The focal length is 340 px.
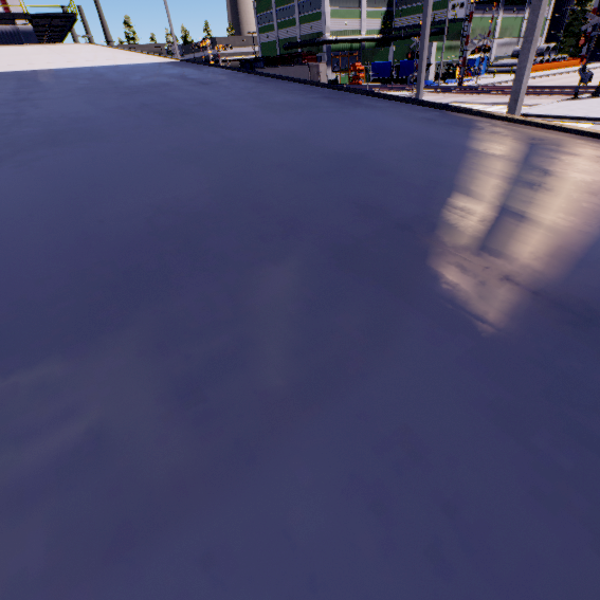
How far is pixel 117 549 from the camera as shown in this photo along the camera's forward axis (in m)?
0.35

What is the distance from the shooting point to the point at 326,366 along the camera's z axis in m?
0.52

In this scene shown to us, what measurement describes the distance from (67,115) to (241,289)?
7.10 ft

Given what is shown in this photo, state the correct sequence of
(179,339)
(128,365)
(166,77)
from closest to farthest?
(128,365) → (179,339) → (166,77)

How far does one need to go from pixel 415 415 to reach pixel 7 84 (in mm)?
4626

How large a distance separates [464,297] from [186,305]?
52cm

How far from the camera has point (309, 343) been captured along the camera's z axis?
0.56 meters

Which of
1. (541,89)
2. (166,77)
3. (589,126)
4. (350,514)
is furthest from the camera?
(541,89)

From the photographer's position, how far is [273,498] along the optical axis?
377 mm

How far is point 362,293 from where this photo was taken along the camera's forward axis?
653 mm

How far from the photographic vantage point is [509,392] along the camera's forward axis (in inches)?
18.4

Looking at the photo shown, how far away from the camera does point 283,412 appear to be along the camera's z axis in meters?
0.46

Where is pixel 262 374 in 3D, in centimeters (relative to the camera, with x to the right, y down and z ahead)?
(-5, 11, 51)

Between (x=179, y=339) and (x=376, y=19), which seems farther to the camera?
(x=376, y=19)

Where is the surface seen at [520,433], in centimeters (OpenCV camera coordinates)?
(28, 17, 42)

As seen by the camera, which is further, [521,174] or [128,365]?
[521,174]

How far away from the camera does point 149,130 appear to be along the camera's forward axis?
68.2 inches

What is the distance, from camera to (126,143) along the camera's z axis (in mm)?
1554

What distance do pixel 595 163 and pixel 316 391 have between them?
1.42m

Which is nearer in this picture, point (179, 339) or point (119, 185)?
point (179, 339)

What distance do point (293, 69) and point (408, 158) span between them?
5125 centimetres

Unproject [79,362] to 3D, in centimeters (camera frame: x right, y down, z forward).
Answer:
(-34, 10, 55)

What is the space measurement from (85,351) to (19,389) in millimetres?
93
